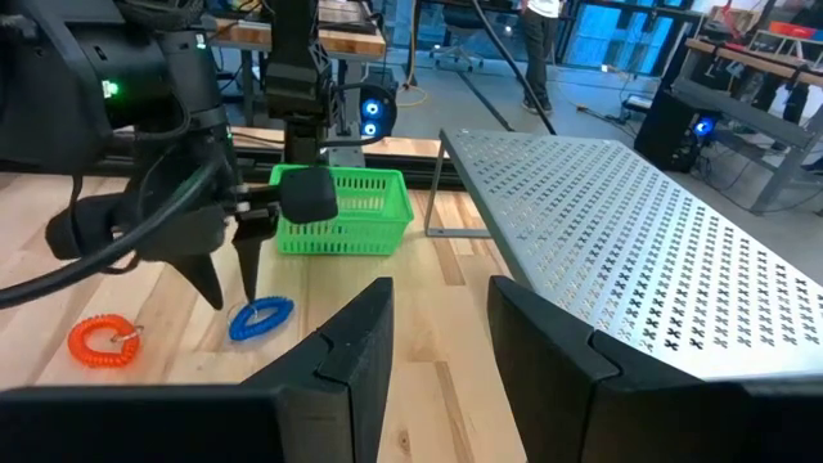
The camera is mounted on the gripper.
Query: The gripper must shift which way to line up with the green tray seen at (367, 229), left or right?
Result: left
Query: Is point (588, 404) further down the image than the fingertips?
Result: yes
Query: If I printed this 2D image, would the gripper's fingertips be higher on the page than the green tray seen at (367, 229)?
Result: no
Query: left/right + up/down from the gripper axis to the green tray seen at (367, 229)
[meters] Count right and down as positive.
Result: [-0.056, 0.098]
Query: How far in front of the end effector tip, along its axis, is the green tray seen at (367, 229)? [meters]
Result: 0.318
